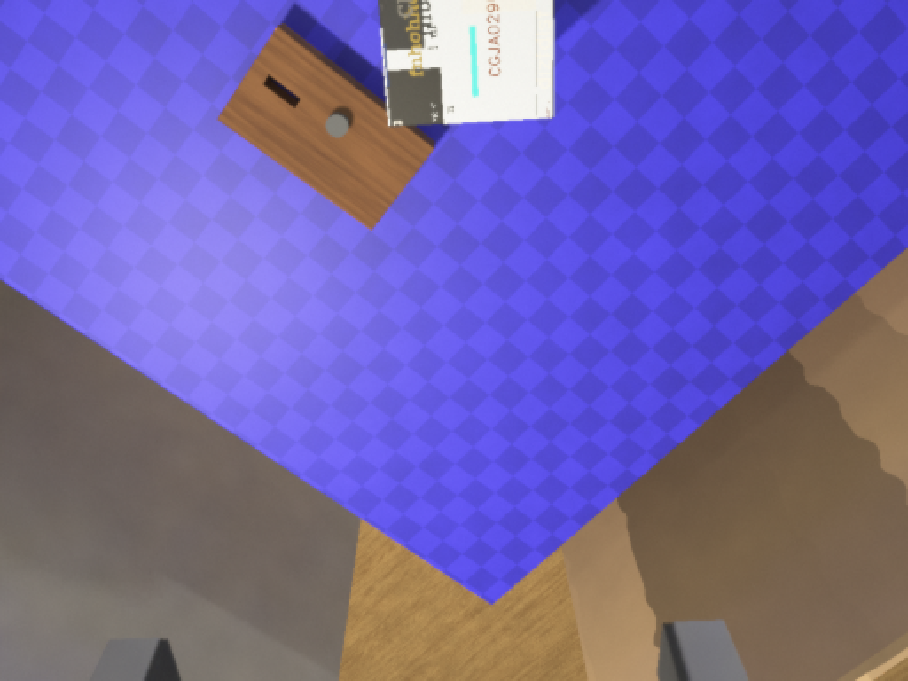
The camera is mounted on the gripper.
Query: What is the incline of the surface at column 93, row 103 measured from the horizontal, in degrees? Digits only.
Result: 0
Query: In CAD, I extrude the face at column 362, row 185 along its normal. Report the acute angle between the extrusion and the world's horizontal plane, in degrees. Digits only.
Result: 90
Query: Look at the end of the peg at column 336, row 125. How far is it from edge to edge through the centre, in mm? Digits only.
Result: 15
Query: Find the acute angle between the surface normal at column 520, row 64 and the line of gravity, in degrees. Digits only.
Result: 0
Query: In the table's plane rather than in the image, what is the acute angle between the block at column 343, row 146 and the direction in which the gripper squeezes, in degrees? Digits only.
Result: 41
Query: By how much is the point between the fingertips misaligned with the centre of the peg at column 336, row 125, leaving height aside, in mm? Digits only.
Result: 64
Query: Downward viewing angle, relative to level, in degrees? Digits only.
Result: 64
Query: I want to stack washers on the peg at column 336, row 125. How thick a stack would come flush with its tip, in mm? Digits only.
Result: 8
